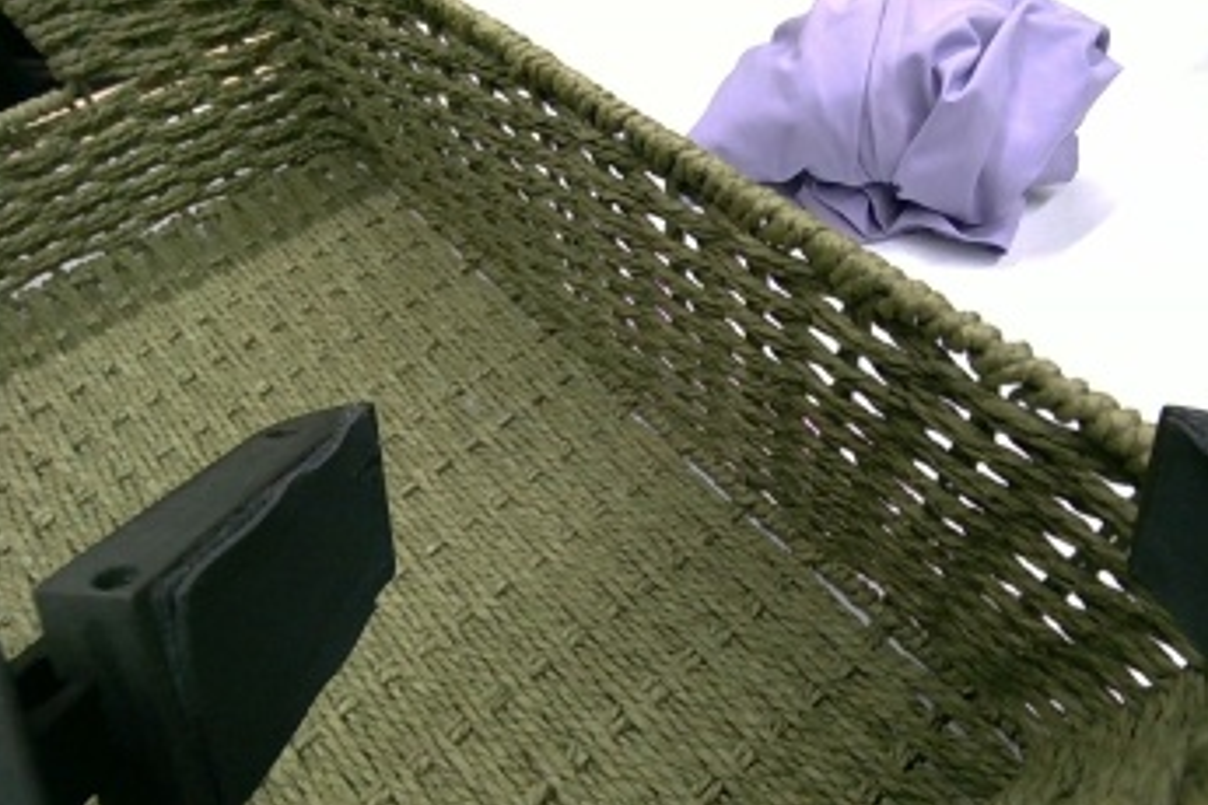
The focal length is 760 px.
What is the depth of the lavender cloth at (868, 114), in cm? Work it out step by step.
Physical size ≈ 13.9 cm
Edge pixels: (714, 106), (1077, 125)
Size in pixels = √((1077 − 714)² + (125 − 106)²) = 363 px
Depth = focal length × physical size ÷ size in pixels = 760 × 13.9 ÷ 363 = 29.1 cm
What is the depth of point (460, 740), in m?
0.200
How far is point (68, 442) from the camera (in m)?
0.260
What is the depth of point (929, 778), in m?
0.192
